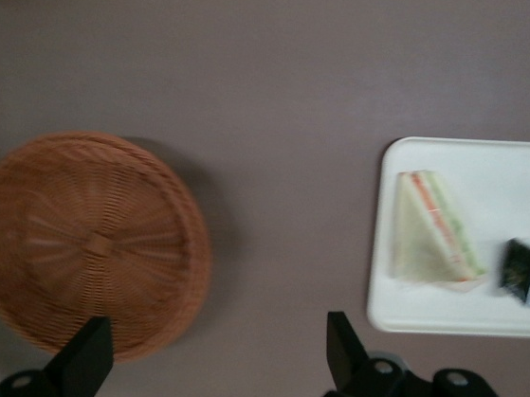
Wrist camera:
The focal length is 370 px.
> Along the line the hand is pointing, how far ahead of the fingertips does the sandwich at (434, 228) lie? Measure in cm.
Roughly 31.6 cm.
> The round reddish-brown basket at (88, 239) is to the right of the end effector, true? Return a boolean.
False
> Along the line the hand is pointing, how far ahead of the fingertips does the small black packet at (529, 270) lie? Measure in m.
Roughly 0.276 m.
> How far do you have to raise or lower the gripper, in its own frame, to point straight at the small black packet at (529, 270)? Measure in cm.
Down by 8.8 cm.
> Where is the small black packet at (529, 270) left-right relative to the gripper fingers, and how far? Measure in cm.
Right by 33.3 cm.
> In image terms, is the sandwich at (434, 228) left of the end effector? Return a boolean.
False
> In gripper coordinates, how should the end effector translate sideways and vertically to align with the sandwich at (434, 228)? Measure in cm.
Right by 23.0 cm, down by 4.5 cm.
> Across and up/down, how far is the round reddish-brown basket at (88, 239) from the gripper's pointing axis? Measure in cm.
Left by 22.6 cm, down by 5.8 cm.
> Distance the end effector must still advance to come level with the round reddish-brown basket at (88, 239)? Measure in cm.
Roughly 31.4 cm.
